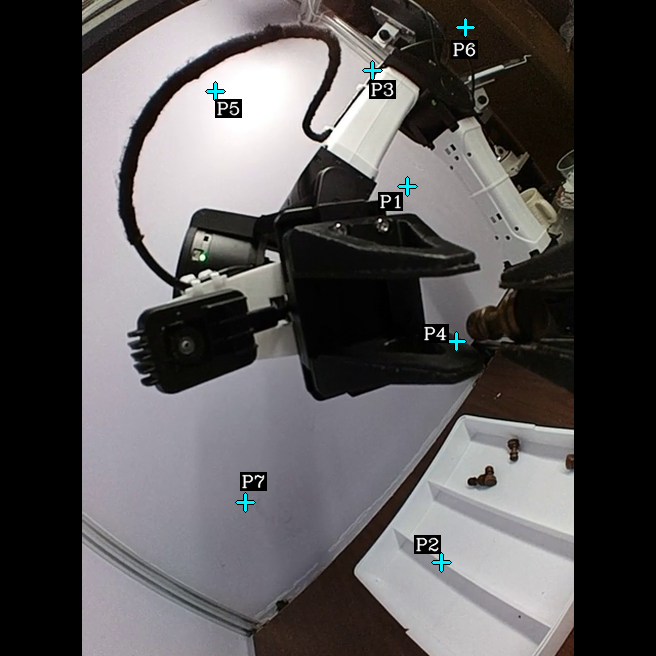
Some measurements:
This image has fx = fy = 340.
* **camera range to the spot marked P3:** 595 millimeters
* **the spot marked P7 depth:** 502 millimeters
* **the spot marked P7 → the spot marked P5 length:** 716 millimeters
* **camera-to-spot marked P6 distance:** 1757 millimeters
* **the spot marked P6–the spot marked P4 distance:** 2787 millimeters
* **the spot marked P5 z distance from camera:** 502 millimeters
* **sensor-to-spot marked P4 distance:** 139 millimeters
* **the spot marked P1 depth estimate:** 623 millimeters
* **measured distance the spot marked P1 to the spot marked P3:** 278 millimeters
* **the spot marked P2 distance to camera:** 326 millimeters
